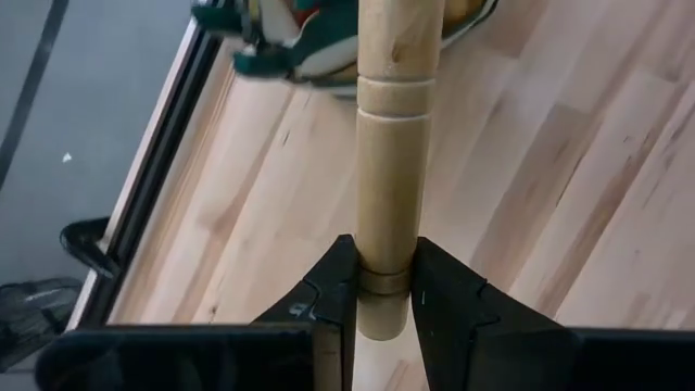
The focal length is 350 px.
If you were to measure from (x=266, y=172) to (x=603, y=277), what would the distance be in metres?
0.328

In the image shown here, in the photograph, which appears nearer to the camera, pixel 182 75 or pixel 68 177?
pixel 182 75

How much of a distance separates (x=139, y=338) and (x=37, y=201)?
6.265 ft

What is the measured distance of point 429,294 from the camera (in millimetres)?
86

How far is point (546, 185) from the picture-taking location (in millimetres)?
313

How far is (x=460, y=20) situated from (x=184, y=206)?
12.61 inches

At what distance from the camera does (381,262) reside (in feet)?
0.301

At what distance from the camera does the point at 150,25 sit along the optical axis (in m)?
1.322

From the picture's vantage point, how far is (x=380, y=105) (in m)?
0.074

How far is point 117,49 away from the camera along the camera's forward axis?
1350 mm

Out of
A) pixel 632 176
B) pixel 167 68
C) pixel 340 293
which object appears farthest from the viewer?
pixel 167 68

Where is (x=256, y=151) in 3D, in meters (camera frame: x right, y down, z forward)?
(-0.096, -0.049, 0.362)

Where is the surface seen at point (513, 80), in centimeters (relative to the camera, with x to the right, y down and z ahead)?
(14.7, -10.6, 31.5)

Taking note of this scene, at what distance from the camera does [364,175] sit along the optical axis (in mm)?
83

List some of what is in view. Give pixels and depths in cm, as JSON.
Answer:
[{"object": "wooden handle", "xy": [393, 163], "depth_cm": 7.9}]

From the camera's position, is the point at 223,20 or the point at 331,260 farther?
the point at 223,20

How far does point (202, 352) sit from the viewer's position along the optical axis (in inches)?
1.37

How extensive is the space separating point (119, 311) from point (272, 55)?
1.186 ft
